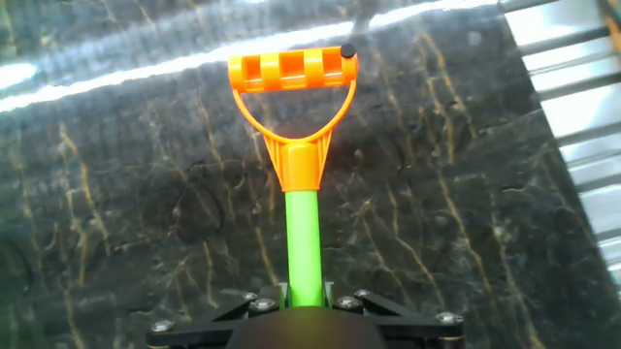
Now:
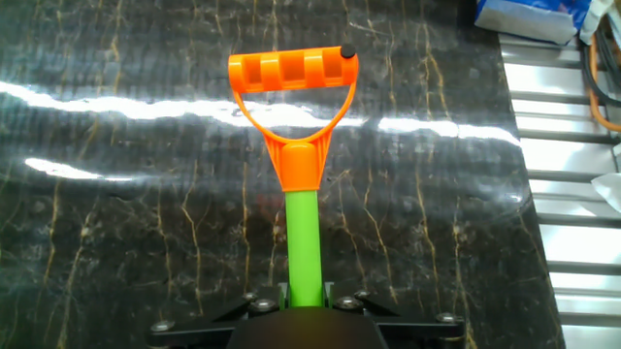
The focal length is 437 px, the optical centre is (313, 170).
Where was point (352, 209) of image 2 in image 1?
[384, 241]
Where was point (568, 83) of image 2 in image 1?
[581, 16]
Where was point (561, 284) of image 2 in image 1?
[614, 253]
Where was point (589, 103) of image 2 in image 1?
[608, 33]
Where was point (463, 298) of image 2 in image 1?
[520, 302]
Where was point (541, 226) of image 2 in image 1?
[584, 197]
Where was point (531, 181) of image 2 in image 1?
[563, 149]
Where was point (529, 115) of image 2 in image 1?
[544, 70]
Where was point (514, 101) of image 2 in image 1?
[525, 58]
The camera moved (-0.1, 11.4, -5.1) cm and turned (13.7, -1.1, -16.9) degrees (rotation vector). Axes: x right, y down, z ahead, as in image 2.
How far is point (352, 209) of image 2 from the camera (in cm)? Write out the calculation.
In image 1: (384, 241)
Lens distortion: small
With the camera's turn undone = (384, 241) rotated by (-13.7, 1.1, 16.9) degrees = (357, 375)
Disparity in y = 375 - 209 = 166 px
Pixels from centre = 375 - 170 = 205 px
Depth = (focal length × move down - pixels from centre × move ahead) / disparity = (437 × 11.4 - 205 × (-5.1)) / 166 = (4981.8 - (-1045.5)) / 166 = 6027.3 / 166 = 36.3 cm
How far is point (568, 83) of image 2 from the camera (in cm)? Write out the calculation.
In image 1: (581, 16)
Lens distortion: small
With the camera's turn undone = (581, 16) rotated by (-13.7, 1.1, 16.9) degrees = (601, 206)
Disparity in y = 206 - 83 = 123 px
Pixels from centre = 206 - 170 = 36 px
Depth = (focal length × move down - pixels from centre × move ahead) / disparity = (437 × 11.4 - 36 × (-5.1)) / 123 = (4981.8 - (-183.6)) / 123 = 5165.4 / 123 = 42.0 cm
